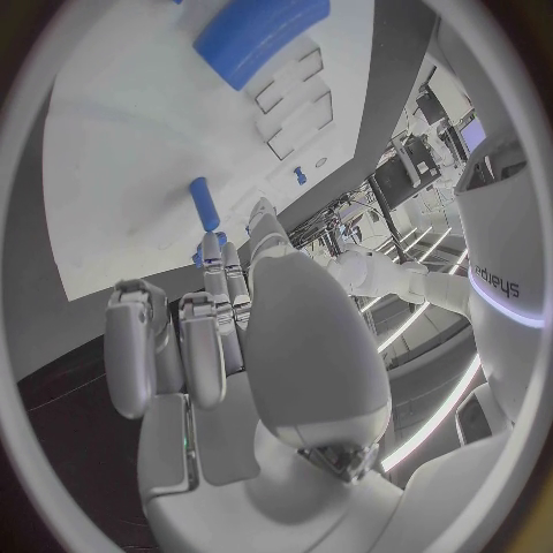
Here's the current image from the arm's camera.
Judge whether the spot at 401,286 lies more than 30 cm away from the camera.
yes
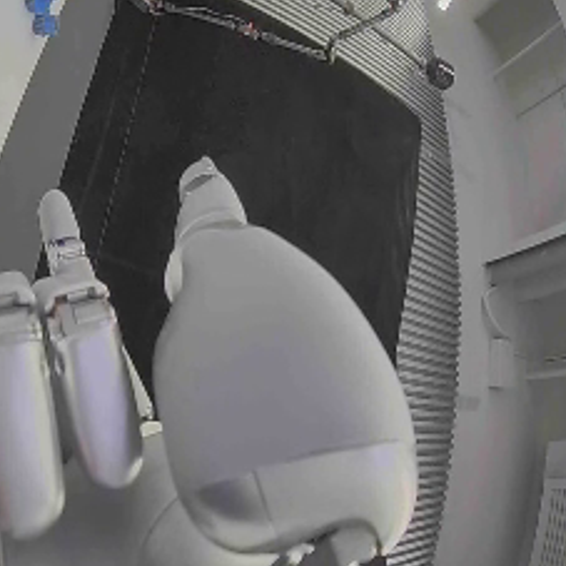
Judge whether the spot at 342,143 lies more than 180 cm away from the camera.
no
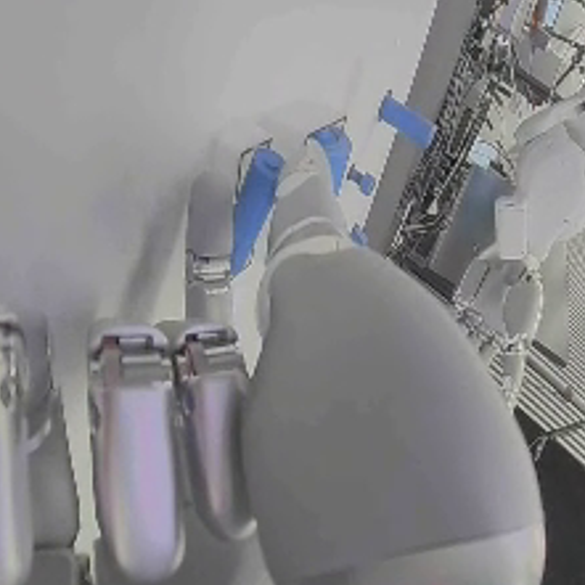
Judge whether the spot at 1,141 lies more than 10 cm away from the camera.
no
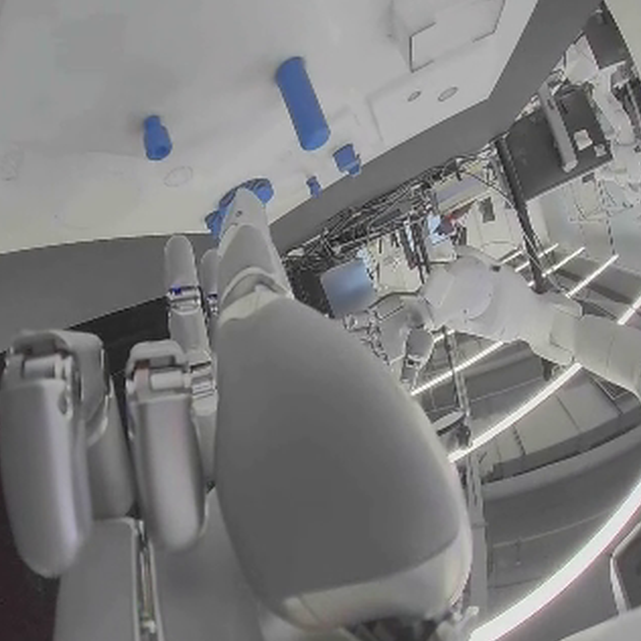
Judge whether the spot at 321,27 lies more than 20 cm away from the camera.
no
